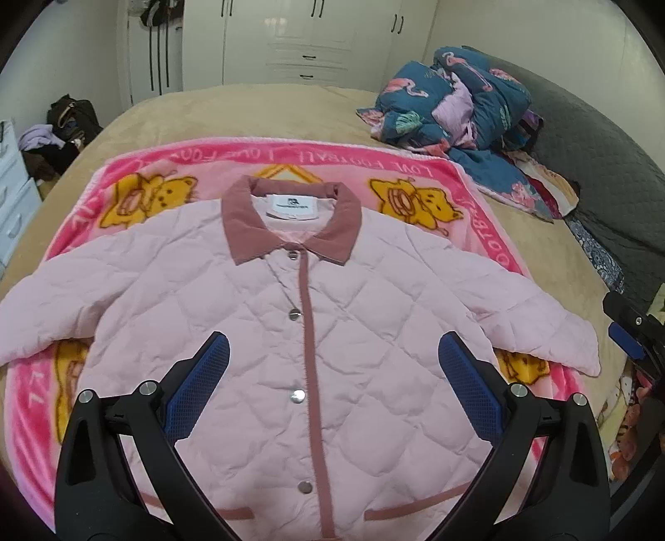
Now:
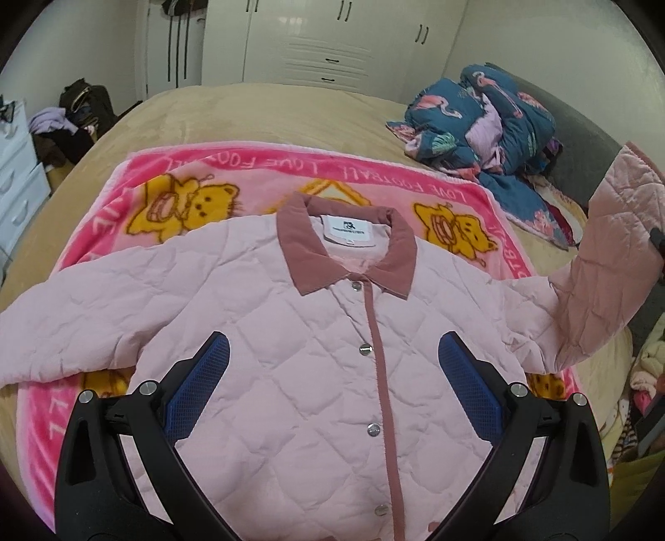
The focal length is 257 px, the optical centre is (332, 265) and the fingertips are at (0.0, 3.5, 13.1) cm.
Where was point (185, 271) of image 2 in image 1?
[140, 251]
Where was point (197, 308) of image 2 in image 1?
[146, 280]
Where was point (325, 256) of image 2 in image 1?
[262, 229]
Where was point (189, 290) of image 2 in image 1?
[141, 266]
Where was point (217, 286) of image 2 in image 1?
[164, 261]
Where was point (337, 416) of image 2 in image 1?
[259, 378]
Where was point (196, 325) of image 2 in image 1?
[143, 295]
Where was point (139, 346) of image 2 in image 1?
[98, 315]
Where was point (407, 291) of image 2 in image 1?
[346, 258]
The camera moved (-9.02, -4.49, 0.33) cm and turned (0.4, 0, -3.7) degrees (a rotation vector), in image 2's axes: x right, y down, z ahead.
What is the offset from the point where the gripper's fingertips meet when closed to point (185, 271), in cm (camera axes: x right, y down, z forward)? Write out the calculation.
In image 1: (140, 251)
Lens distortion: too large to triangulate
Estimated depth ≈ 29.9 cm
Right of the camera ≈ -19.4 cm
Down from the camera ≈ 0.8 cm
From the fingertips = (right, down, depth) - fingertips = (-19.4, 0.8, 29.9) - (0.0, 3.5, 13.1) = (-19.4, -2.7, 16.8) cm
Between the fingers? no
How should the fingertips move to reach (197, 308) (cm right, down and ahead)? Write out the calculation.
In image 1: (146, 280)
Lens distortion: too large to triangulate
Estimated depth ≈ 27.5 cm
Right of the camera ≈ -16.2 cm
Down from the camera ≈ 5.2 cm
From the fingertips = (right, down, depth) - fingertips = (-16.2, 5.2, 27.5) - (0.0, 3.5, 13.1) = (-16.2, 1.7, 14.4) cm
Between the fingers? no
